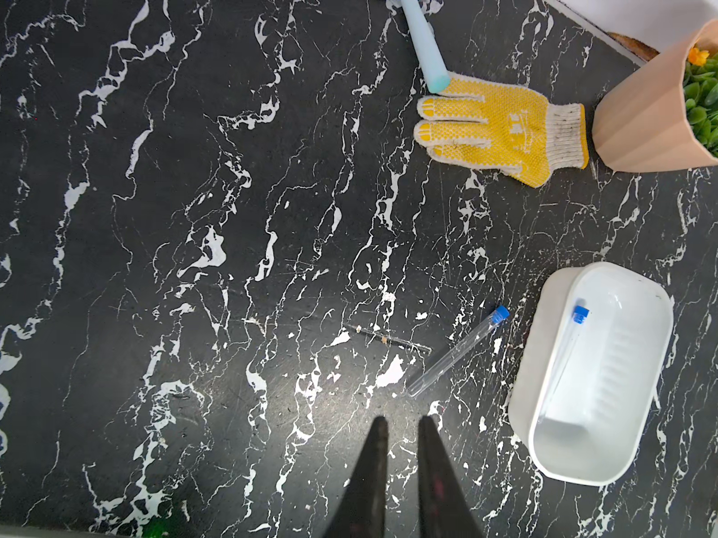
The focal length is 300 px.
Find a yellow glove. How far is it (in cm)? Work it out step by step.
Position in the image: (496, 126)
Edge pixels: (493, 168), (515, 86)
Size in pixels = √((515 - 493)² + (168 - 86)²) = 85 px
Actual size ≈ 10.4 cm
Distance = focal length × actual size / size in pixels = 300 × 10.4 / 85 = 36.7 cm
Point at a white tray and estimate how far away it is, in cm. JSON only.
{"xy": [580, 441], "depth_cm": 41.6}
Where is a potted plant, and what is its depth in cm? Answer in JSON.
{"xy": [661, 116], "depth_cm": 31.1}
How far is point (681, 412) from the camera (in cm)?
48.3
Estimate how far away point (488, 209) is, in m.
0.383
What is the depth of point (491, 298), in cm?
39.1
